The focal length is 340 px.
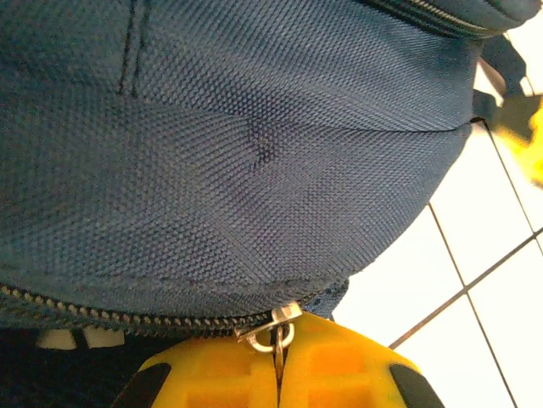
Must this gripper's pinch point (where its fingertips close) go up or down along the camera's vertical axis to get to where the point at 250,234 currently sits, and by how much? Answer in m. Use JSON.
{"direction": "up", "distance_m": 0.028}

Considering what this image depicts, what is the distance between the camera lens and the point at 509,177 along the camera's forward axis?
10.28 inches

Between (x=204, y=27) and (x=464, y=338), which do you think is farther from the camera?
(x=464, y=338)

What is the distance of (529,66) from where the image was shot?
32.0 cm

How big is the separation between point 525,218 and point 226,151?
0.283 m

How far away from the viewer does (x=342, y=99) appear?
7.3 cm

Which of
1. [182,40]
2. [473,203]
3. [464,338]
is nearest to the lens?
[182,40]

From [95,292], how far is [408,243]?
177mm

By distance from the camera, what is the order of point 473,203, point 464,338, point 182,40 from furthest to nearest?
point 473,203 > point 464,338 > point 182,40

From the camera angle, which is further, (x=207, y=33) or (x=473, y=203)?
(x=473, y=203)

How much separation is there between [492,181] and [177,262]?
0.866 ft

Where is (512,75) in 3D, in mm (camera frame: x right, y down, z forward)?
(214, -115, 293)

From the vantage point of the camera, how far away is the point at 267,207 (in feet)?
0.229

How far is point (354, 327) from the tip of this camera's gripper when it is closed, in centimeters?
8.8

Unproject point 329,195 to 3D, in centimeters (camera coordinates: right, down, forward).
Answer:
(1.3, -0.2, 7.5)

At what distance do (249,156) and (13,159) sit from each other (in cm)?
4.1

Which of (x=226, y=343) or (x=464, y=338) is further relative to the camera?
(x=464, y=338)

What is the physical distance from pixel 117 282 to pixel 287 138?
0.043 m

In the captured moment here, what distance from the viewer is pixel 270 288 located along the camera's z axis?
7.0cm

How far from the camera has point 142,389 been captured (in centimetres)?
5.6

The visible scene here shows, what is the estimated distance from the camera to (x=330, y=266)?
0.252 feet

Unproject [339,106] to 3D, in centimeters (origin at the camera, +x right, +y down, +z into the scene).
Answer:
(1.5, -2.2, 7.3)

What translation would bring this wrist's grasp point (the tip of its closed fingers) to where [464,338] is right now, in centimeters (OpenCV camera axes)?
(11.6, 4.6, 10.6)

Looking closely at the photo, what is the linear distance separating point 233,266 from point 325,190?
2.6cm

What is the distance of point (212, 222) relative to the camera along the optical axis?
65mm

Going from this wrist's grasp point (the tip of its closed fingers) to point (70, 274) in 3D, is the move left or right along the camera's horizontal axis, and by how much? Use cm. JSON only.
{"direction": "left", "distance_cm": 3.6}

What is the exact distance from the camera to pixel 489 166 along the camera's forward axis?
0.252 metres
